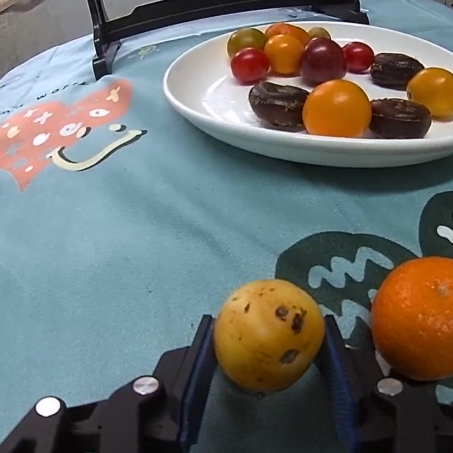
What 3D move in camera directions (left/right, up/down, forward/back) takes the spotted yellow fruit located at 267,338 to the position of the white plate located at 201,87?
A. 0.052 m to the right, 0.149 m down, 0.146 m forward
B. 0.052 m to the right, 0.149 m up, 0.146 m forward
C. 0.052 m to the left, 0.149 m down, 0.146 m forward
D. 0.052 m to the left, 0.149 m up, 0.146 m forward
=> D
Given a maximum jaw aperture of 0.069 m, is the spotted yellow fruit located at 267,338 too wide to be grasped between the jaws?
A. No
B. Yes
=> A
